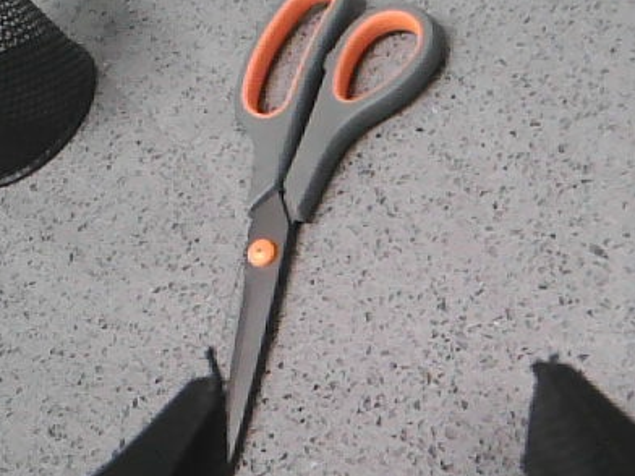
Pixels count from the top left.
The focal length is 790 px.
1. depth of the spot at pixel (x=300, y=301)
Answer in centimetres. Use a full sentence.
In camera coordinates, the spot at pixel (x=300, y=301) has a depth of 27 cm.
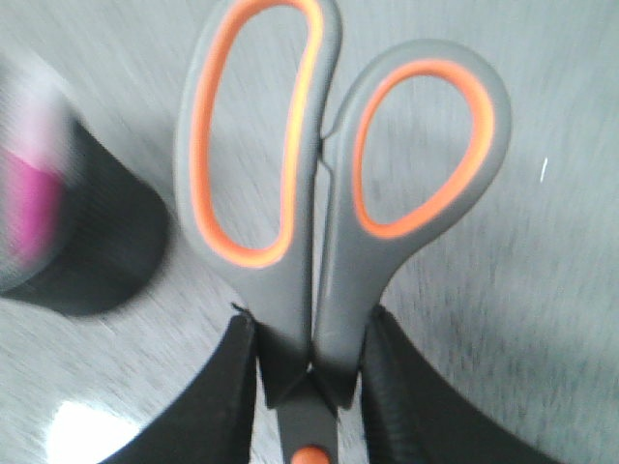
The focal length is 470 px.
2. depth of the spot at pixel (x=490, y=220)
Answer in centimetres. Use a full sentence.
In camera coordinates, the spot at pixel (x=490, y=220) has a depth of 26 cm.
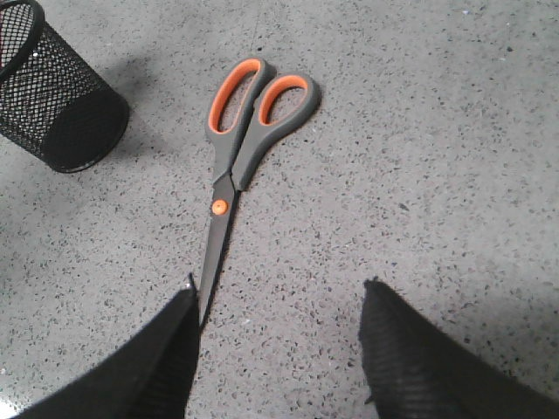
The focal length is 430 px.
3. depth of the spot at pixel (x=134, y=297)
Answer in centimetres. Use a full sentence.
In camera coordinates, the spot at pixel (x=134, y=297) has a depth of 27 cm.
